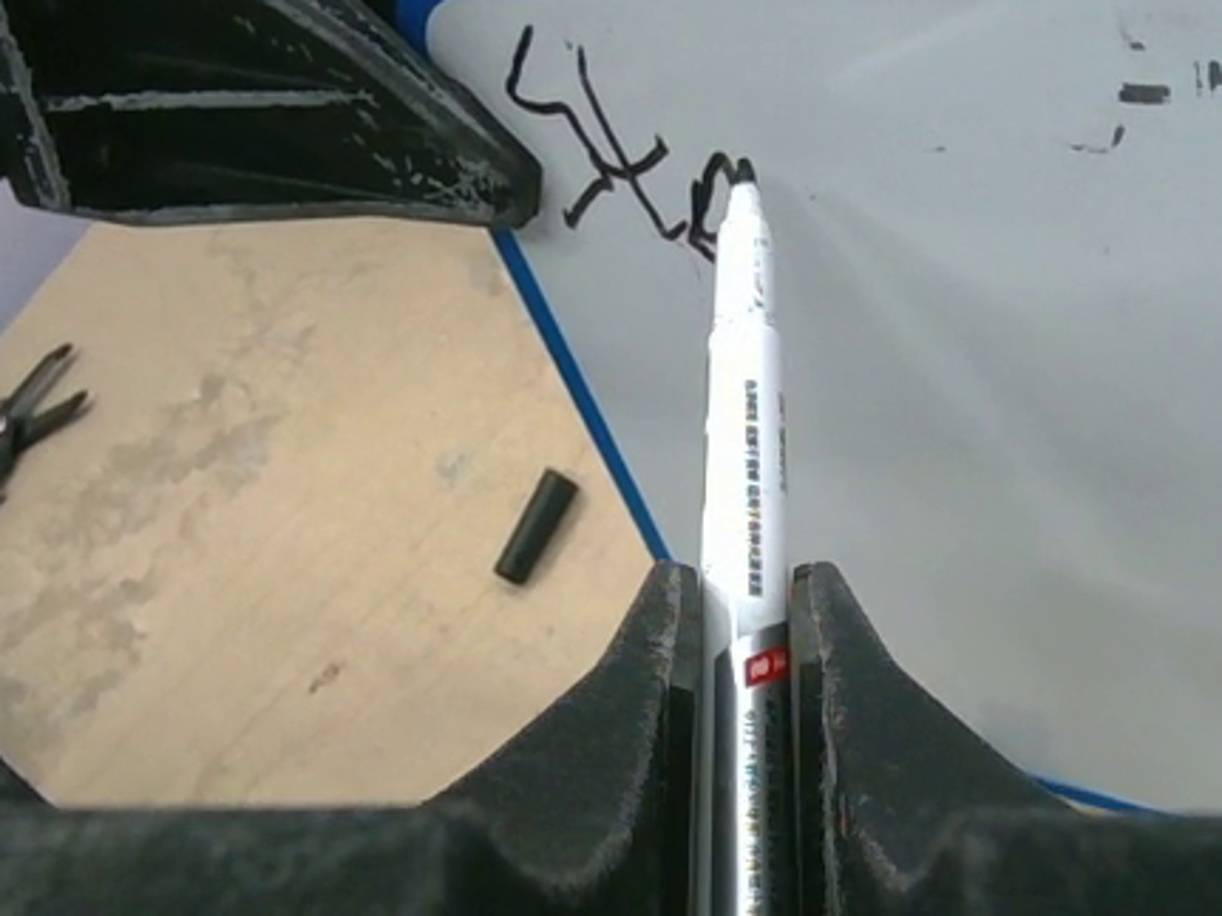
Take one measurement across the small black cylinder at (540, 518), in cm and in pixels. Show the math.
Actual size ~ 3.9 cm
Edges: (510, 578), (563, 475)
Apparent size = sqrt((563 - 510)**2 + (578 - 475)**2) = 116 px
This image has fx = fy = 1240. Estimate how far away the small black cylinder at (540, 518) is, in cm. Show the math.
Distance = focal length * actual size / apparent size = 1240 * 3.9 / 116 = 41.7 cm
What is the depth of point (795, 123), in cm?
18.4
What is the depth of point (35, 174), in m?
0.207
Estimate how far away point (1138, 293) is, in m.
0.178
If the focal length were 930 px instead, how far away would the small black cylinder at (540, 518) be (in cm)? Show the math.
Distance = focal length * actual size / apparent size = 930 * 3.9 / 116 = 31.3 cm
